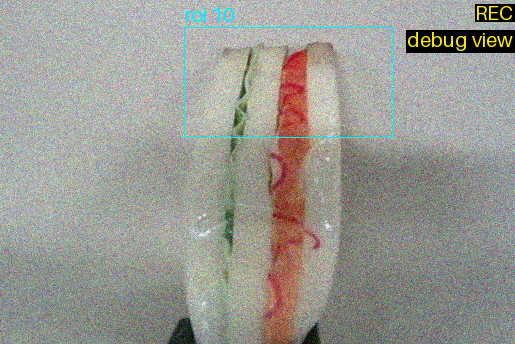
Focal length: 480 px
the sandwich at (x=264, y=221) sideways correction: Right by 0.5 cm.
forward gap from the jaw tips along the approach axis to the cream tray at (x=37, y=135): 5.7 cm.
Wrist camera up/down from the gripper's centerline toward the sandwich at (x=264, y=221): Up.
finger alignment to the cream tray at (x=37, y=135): Left by 9.6 cm / up by 6.8 cm.
